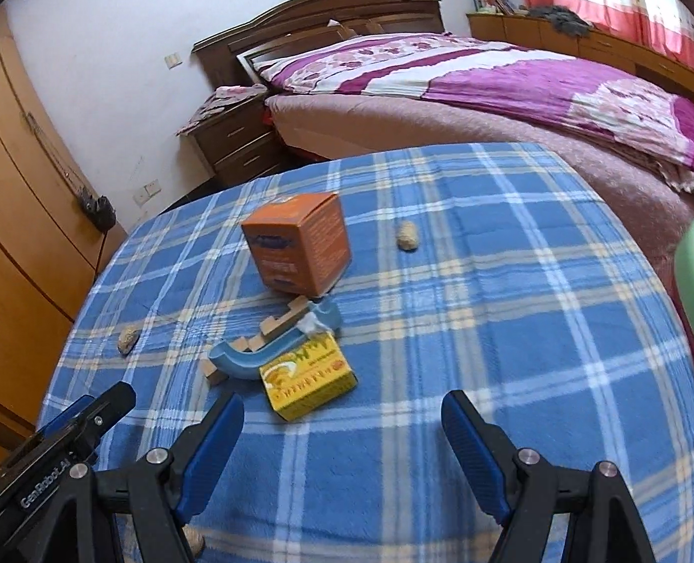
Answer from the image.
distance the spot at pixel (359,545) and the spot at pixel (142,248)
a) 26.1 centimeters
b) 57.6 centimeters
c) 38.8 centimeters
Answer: c) 38.8 centimeters
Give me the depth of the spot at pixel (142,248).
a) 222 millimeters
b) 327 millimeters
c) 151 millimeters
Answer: b) 327 millimeters
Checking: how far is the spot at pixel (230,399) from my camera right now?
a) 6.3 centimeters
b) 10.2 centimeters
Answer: b) 10.2 centimeters
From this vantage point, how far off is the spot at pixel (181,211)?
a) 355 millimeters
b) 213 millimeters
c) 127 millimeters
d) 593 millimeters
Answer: a) 355 millimeters
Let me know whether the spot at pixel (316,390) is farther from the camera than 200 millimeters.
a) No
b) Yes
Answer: a) No
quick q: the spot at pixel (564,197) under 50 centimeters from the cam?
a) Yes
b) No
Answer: a) Yes
